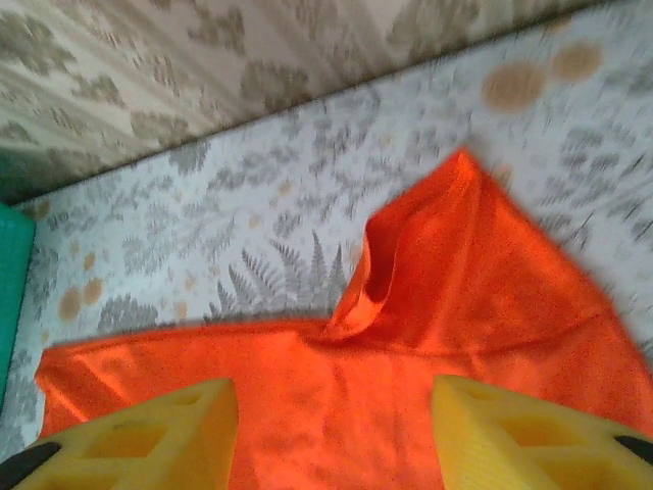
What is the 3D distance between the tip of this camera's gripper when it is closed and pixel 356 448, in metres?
0.212

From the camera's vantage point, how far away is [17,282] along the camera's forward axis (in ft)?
1.624

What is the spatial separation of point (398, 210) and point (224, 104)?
20.1cm

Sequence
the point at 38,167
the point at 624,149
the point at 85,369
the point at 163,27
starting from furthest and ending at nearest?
the point at 38,167, the point at 85,369, the point at 163,27, the point at 624,149

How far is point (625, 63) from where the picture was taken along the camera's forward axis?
0.252 m

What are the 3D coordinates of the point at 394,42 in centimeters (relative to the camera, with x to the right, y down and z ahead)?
(5.0, -15.7, 30.8)

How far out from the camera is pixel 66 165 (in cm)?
48.3

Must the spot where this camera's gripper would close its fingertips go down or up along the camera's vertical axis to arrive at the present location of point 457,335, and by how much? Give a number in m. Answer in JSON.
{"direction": "down", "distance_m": 0.023}

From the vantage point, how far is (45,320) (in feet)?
1.548

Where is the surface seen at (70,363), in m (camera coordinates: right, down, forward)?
(-0.278, 0.128, 0.423)

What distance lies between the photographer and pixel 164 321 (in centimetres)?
38.4

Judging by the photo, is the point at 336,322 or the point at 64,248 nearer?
the point at 336,322

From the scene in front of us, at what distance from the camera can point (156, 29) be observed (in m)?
0.290

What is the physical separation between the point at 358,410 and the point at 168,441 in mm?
232

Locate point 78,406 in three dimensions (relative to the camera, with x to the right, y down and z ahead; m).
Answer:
(-0.255, 0.164, 0.399)

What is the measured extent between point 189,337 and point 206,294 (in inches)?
1.61

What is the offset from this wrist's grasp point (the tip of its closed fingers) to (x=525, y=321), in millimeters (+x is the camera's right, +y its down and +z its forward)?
(118, 11, 147)

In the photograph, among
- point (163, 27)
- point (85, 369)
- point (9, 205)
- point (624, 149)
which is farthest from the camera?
point (9, 205)

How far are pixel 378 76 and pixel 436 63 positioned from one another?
51mm

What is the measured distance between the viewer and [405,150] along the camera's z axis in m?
0.309

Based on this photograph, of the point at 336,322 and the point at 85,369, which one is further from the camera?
the point at 85,369

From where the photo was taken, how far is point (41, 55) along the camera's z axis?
0.312 meters

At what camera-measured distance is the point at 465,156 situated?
0.907 ft

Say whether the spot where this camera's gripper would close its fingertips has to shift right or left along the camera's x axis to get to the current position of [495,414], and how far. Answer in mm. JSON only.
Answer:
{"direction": "right", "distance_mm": 29}

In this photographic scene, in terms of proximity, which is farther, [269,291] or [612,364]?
[269,291]

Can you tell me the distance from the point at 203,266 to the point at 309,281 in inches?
4.60

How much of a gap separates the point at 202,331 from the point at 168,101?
0.702 ft
